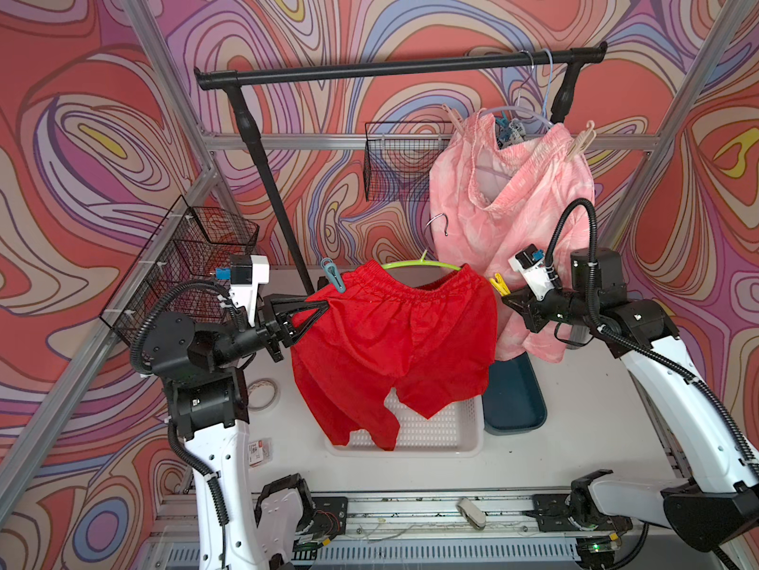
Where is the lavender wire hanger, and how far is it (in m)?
(533, 54), 0.571 m
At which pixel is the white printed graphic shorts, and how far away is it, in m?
(513, 133), 0.757 m
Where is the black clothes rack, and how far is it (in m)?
(572, 58), 0.584 m
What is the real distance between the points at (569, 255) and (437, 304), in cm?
22.7
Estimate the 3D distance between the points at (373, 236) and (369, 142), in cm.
33.7
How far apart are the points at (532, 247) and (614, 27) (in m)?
0.570
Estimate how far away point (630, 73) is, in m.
0.807
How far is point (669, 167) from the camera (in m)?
0.911
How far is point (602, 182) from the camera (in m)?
1.020
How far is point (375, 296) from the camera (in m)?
0.549
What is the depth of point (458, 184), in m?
0.770
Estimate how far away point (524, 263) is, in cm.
59.4
